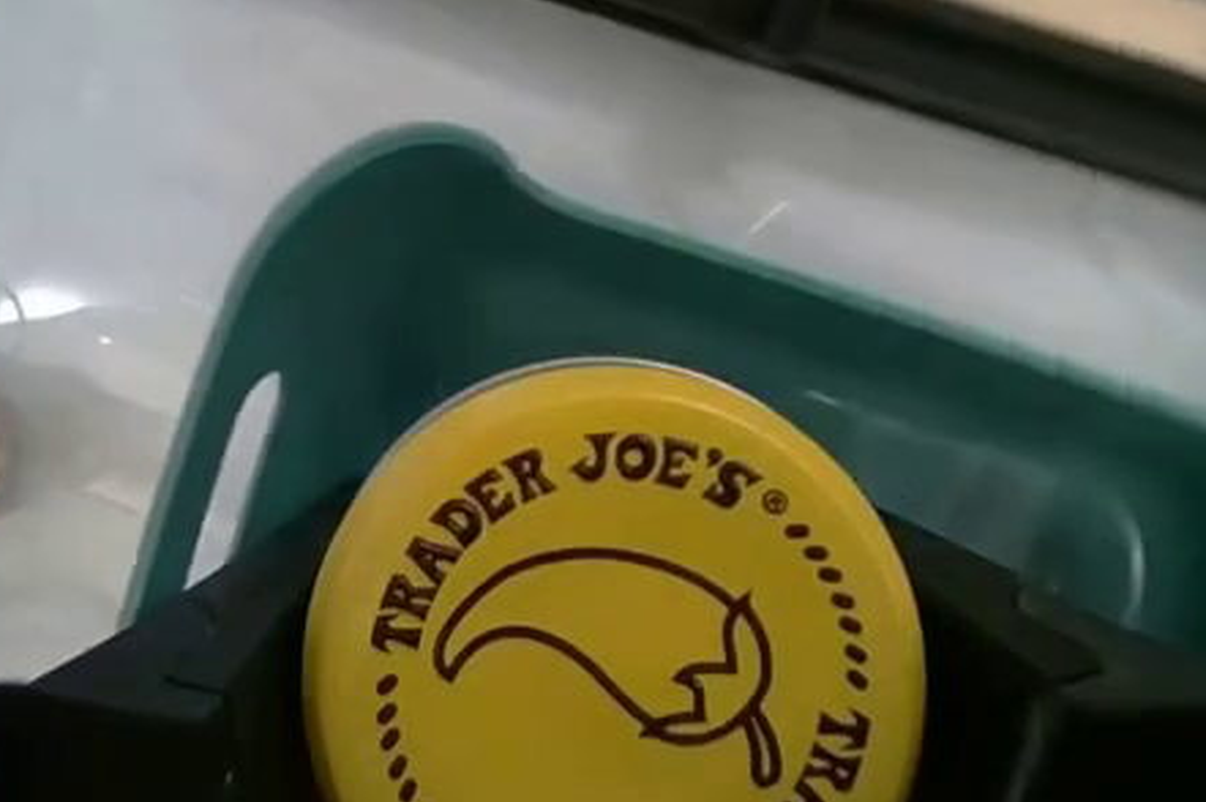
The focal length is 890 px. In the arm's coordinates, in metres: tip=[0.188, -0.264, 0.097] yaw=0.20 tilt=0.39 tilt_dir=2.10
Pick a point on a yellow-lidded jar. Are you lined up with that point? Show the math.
Yellow-lidded jar: at (609, 617)
Spot straight below the gripper: (582, 509)
Error right in the image ≈ 0.004 m
Error up in the image ≈ -0.002 m
Image right, in the arm's axes = (cos(yaw), sin(yaw)) = (cos(0.20), sin(0.20)) = (0.980, 0.199)
Image up, in the arm's axes = (-sin(yaw), cos(yaw)) = (-0.199, 0.980)
Move = error right × image right + error up × image up = 0.004 × (0.980, 0.199) + (-0.002) × (-0.199, 0.980) = (0.004, -0.001) m
Target = tip + move = (0.188, -0.264) + (0.004, -0.001) = (0.192, -0.265) m
Distance to move = √(0.004² + (-0.001)²) = 0.004 m
Lined up (within 0.02 m)? 0.004 < 0.02, so yes
